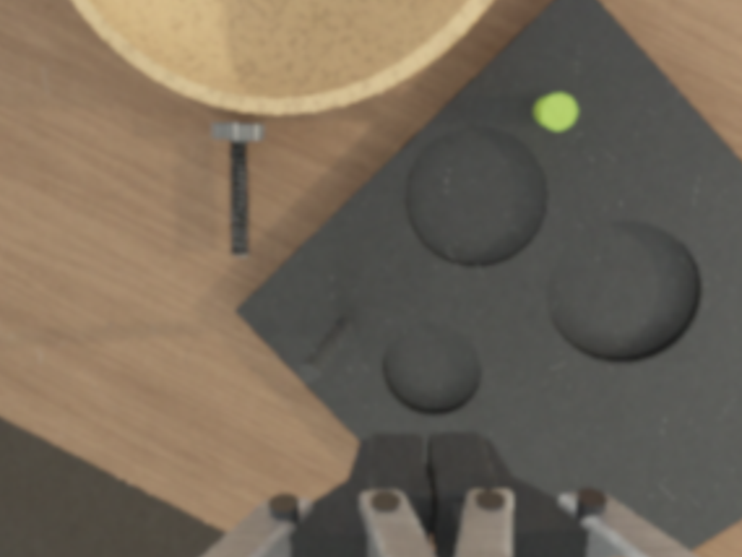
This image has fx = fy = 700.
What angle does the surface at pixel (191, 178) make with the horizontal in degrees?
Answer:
0 degrees
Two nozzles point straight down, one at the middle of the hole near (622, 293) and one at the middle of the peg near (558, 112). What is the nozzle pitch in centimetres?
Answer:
7.0 centimeters
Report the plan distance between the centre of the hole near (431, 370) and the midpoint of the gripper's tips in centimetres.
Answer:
3.8 centimeters
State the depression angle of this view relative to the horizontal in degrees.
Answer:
72 degrees
